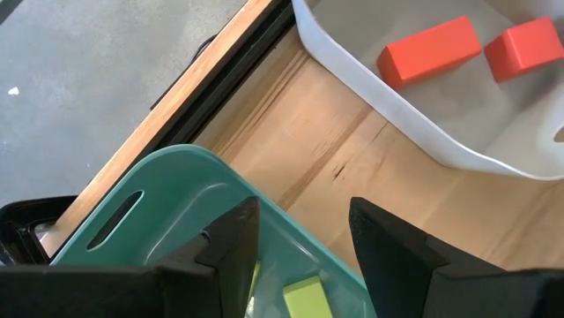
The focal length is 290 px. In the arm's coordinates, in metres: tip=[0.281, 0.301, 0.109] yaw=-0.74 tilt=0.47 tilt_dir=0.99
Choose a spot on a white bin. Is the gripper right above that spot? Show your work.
White bin: pixel (485, 124)
Spot straight below the gripper: (309, 202)
Offset right in the image ≈ 0.136 m
Offset up in the image ≈ 0.060 m
Image right, in the arm's axes = (cos(yaw), sin(yaw)) = (cos(-0.74), sin(-0.74)) = (0.738, -0.674)
Image up, in the arm's axes = (-sin(yaw), cos(yaw)) = (0.674, 0.738)
Move = offset right × image right + offset up × image up = 0.136 × (0.738, -0.674) + 0.060 × (0.674, 0.738) = (0.141, -0.047) m
Target = tip + move = (0.281, 0.301) + (0.141, -0.047) = (0.422, 0.254) m
Distance to move = √(0.141² + (-0.047)²) = 0.149 m
Lined up (within 0.02 m)? 0.149 ≥ 0.02, so no
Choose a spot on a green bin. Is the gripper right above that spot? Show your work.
Green bin: pixel (185, 186)
Spot straight below the gripper: (309, 202)
Offset right in the image ≈ -0.092 m
Offset up in the image ≈ 0.012 m
Image right, in the arm's axes = (cos(yaw), sin(yaw)) = (cos(-0.74), sin(-0.74)) = (0.738, -0.674)
Image up, in the arm's axes = (-sin(yaw), cos(yaw)) = (0.674, 0.738)
Move = offset right × image right + offset up × image up = -0.092 × (0.738, -0.674) + 0.012 × (0.674, 0.738) = (-0.060, 0.071) m
Target = tip + move = (0.281, 0.301) + (-0.060, 0.071) = (0.221, 0.372) m
Distance to move = √((-0.060)² + 0.071²) = 0.093 m
Lined up (within 0.02 m)? 0.093 ≥ 0.02, so no
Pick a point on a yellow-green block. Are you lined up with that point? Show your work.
Yellow-green block: pixel (304, 294)
Spot straight below the gripper: (309, 202)
Offset right in the image ≈ -0.005 m
Offset up in the image ≈ -0.066 m
Image right, in the arm's axes = (cos(yaw), sin(yaw)) = (cos(-0.74), sin(-0.74)) = (0.738, -0.674)
Image up, in the arm's axes = (-sin(yaw), cos(yaw)) = (0.674, 0.738)
Move = offset right × image right + offset up × image up = -0.005 × (0.738, -0.674) + (-0.066) × (0.674, 0.738) = (-0.048, -0.045) m
Target = tip + move = (0.281, 0.301) + (-0.048, -0.045) = (0.233, 0.256) m
Distance to move = √((-0.048)² + (-0.045)²) = 0.066 m
Lined up (within 0.02 m)? 0.066 ≥ 0.02, so no
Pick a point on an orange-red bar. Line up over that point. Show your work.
Orange-red bar: pixel (426, 54)
Spot straight below the gripper: (309, 202)
Offset right in the image ≈ 0.081 m
Offset up in the image ≈ 0.102 m
Image right, in the arm's axes = (cos(yaw), sin(yaw)) = (cos(-0.74), sin(-0.74)) = (0.738, -0.674)
Image up, in the arm's axes = (-sin(yaw), cos(yaw)) = (0.674, 0.738)
Move = offset right × image right + offset up × image up = 0.081 × (0.738, -0.674) + 0.102 × (0.674, 0.738) = (0.129, 0.021) m
Target = tip + move = (0.281, 0.301) + (0.129, 0.021) = (0.410, 0.322) m
Distance to move = √(0.129² + 0.021²) = 0.131 m
Lined up before moving (within 0.02 m)? 0.131 ≥ 0.02, so no
